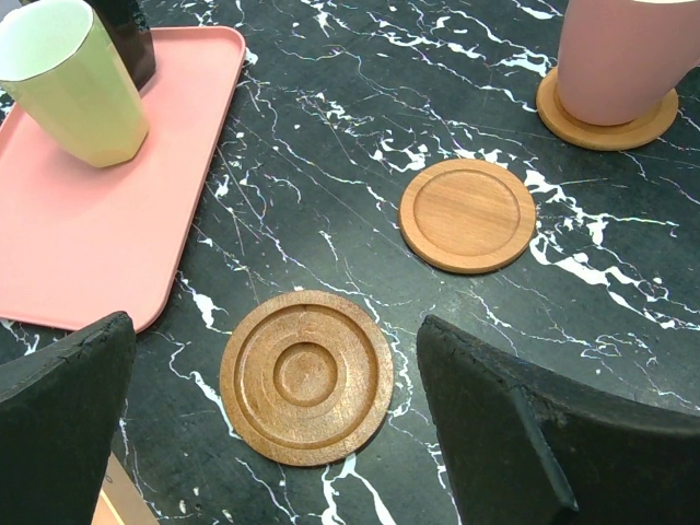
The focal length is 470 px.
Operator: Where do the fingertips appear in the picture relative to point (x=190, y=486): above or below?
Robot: above
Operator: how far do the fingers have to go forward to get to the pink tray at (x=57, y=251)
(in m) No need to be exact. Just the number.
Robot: 0.17
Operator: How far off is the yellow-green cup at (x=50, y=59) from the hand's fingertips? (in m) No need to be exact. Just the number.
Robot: 0.27
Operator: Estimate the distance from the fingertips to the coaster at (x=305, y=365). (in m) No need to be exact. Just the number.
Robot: 0.16
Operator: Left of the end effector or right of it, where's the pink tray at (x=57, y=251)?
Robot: left
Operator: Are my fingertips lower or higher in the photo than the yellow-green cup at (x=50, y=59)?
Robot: lower
